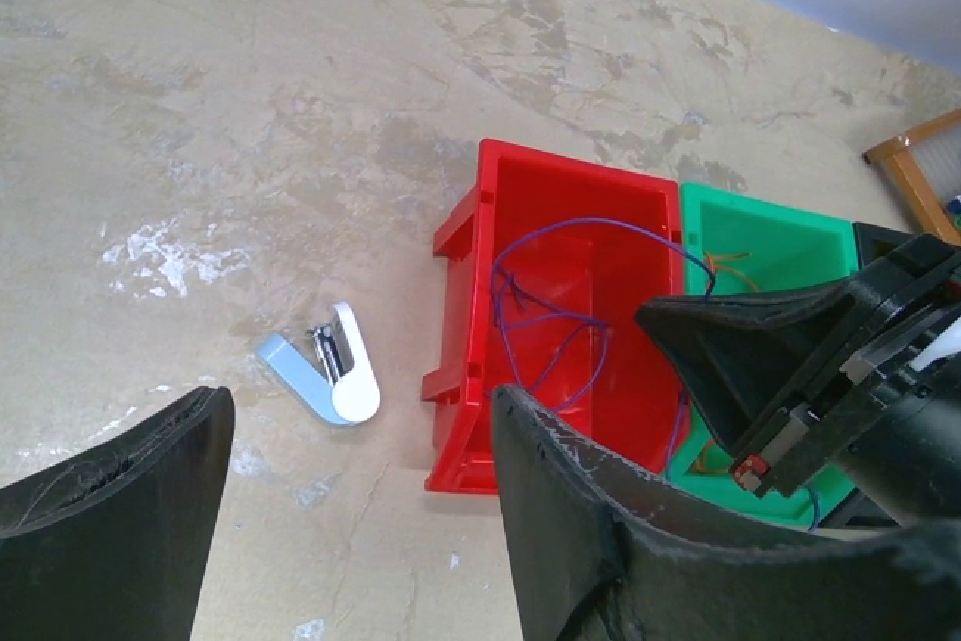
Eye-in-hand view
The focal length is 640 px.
- State the lateral offset of the red bin at (597, 265) with respect to the gripper tips.
- Just about 5.5 inches to the right.
- How far should the hand move laterally to line up with the green bin at (780, 246)?
- Should be 10.0 inches to the right.
- depth from camera for the red bin at (597, 265)
- Looks like 16.2 inches.
- the depth at the green bin at (780, 246)?
- 15.7 inches, roughly.
